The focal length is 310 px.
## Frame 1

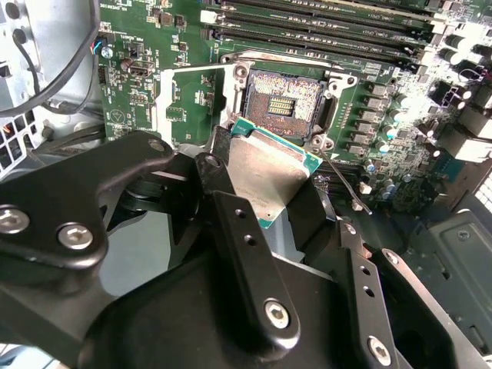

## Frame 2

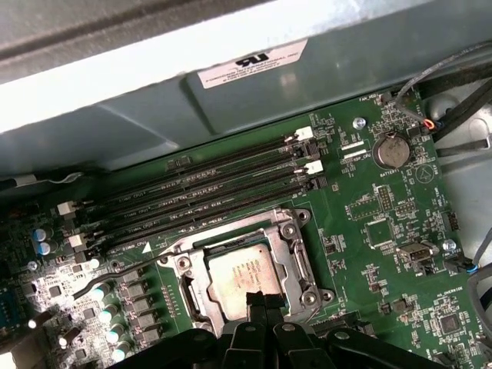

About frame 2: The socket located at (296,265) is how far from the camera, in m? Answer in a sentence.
Relative to the camera, the socket located at (296,265) sits at a depth of 0.193 m.
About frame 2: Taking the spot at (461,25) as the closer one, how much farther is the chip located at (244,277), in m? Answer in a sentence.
Depth-wise, the chip located at (244,277) exceeds the spot at (461,25) by 0.077 m.
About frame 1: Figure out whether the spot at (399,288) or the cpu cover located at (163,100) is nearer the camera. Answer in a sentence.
Of the two, the cpu cover located at (163,100) and the spot at (399,288), the one nearest the camera is the spot at (399,288).
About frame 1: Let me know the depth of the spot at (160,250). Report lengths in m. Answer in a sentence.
Relative to the camera, the spot at (160,250) sits at a depth of 0.225 m.
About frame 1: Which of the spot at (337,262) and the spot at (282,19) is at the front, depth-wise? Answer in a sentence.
Measured from the camera, the closer of the spot at (337,262) and the spot at (282,19) is the spot at (337,262).
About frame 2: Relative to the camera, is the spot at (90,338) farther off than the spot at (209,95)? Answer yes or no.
Yes
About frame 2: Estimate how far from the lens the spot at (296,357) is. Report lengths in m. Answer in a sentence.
The z-distance from the camera to the spot at (296,357) is 0.089 m.
